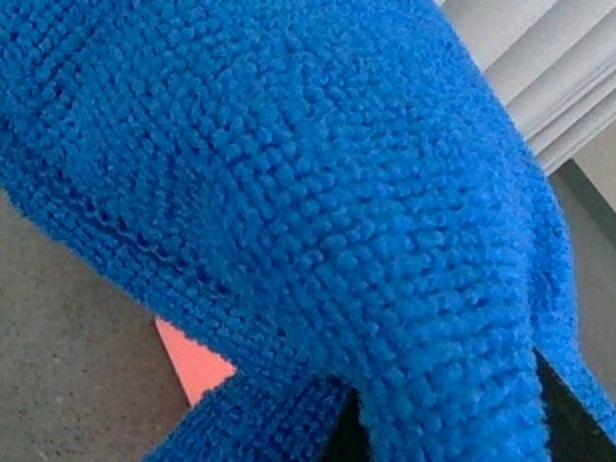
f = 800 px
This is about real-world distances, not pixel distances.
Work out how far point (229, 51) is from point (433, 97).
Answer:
2.5 centimeters
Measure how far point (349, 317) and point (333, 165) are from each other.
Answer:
1.6 centimeters
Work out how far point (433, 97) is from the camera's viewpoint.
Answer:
9.3 centimeters
